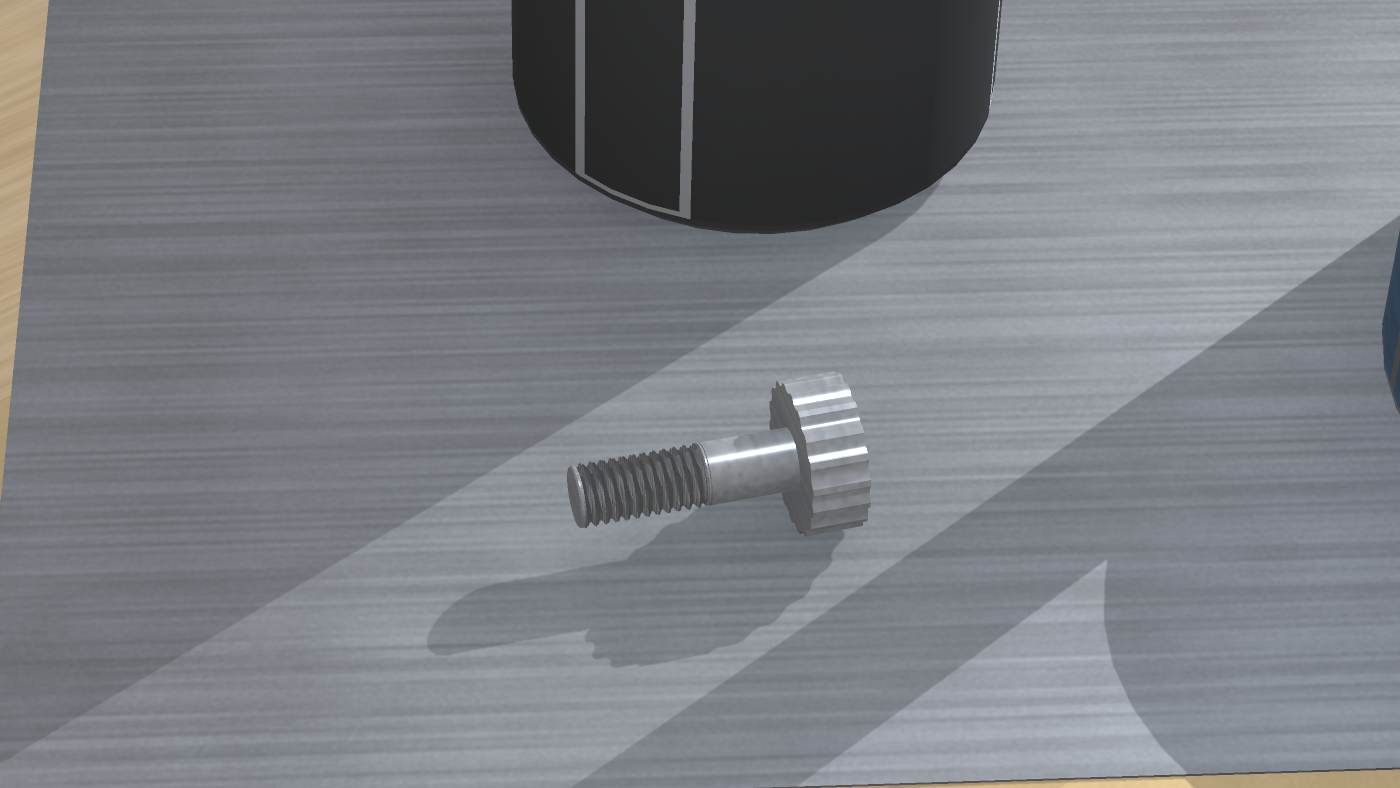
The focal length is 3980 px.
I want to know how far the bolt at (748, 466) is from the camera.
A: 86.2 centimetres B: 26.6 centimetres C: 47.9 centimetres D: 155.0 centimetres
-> C
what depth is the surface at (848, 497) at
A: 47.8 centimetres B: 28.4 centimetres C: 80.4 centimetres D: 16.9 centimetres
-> A
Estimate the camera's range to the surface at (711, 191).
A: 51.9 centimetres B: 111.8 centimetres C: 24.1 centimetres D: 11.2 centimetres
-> A
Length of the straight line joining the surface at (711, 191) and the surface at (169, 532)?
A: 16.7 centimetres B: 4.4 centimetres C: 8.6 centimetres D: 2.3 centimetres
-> C
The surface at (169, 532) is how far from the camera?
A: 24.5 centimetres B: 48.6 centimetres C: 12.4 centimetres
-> B
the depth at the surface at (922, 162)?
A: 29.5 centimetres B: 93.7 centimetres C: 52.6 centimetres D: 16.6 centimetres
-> C
